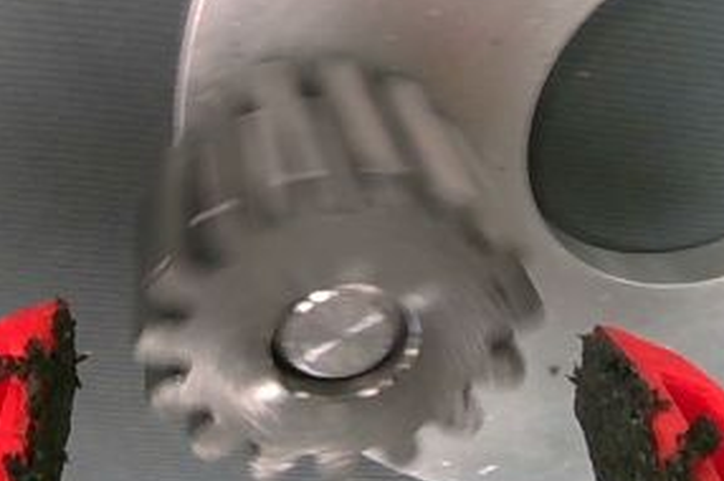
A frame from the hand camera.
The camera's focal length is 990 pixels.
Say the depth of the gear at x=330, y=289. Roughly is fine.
9 cm
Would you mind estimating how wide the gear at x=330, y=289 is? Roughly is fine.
4 cm
